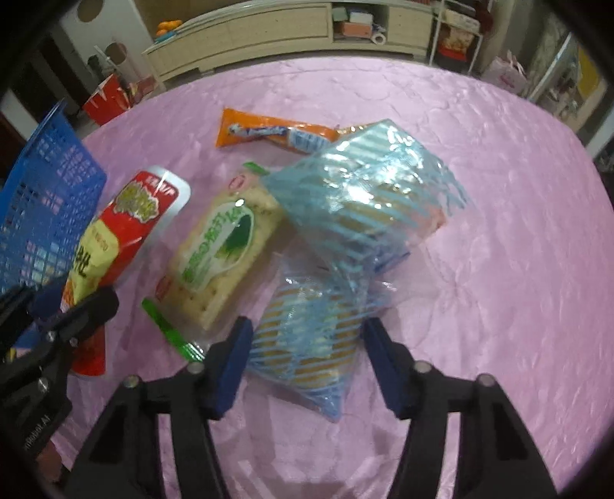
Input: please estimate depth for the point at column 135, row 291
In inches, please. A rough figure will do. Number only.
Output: 5
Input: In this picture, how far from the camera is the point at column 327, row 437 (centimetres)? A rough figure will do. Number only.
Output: 10
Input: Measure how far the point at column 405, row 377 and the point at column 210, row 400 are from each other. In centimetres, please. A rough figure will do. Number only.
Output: 7
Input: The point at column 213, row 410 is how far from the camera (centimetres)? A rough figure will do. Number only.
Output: 6
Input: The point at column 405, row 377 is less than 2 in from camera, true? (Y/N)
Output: N
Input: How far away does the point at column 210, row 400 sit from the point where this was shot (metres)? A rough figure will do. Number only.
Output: 0.06
